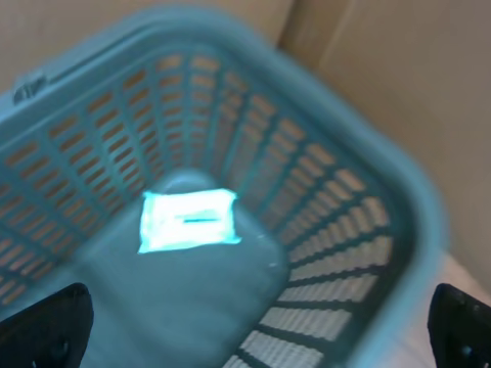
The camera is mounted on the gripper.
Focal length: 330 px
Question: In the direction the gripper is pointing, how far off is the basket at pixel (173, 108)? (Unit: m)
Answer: 0.272

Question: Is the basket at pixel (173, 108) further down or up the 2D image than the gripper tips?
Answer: Up.

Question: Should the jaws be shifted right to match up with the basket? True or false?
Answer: False.

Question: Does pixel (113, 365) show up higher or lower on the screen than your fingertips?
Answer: Lower.

